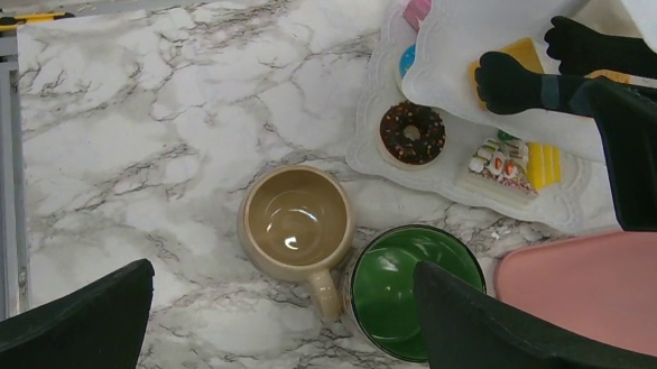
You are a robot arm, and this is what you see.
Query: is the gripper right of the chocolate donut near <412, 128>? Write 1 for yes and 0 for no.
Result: 0
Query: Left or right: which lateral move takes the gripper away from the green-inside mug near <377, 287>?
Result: Left
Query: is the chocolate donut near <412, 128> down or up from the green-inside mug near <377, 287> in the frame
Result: Up
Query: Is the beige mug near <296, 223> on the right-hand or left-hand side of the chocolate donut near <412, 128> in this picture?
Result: Left
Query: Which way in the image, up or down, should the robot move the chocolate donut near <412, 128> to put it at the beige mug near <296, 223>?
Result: Down
